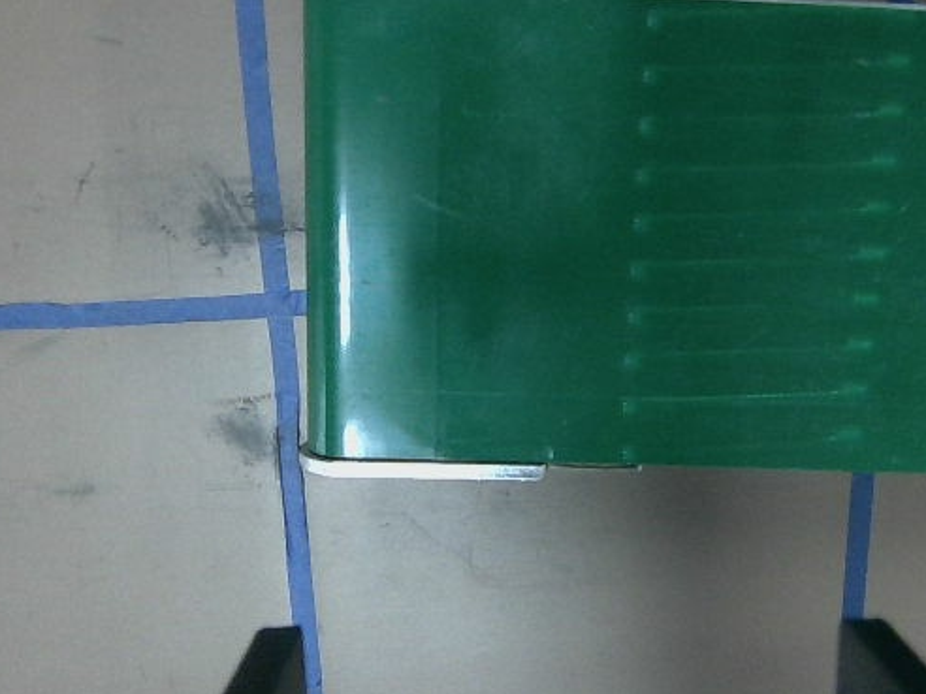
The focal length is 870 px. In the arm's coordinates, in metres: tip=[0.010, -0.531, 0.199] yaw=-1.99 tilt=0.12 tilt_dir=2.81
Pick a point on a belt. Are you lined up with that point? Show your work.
Belt: pixel (699, 215)
Going straight down, the gripper lands at: (529, 417)
Offset right in the picture ~ 0.055 m
Offset up in the picture ~ 0.066 m
Picture right, in the arm's axes = (cos(yaw), sin(yaw)) = (cos(-1.99), sin(-1.99)) = (-0.407, -0.913)
Picture up, in the arm's axes = (-sin(yaw), cos(yaw)) = (0.913, -0.407)
Move = offset right * picture right + offset up * picture up = 0.055 * (-0.407, -0.913) + 0.066 * (0.913, -0.407) = (0.038, -0.077) m
New position = tip + move = (0.010, -0.531) + (0.038, -0.077) = (0.048, -0.608) m
Distance to move = sqrt(0.038**2 + (-0.077)**2) = 0.086 m
Lined up (within 0.02 m)? 0.086 >= 0.02, so no
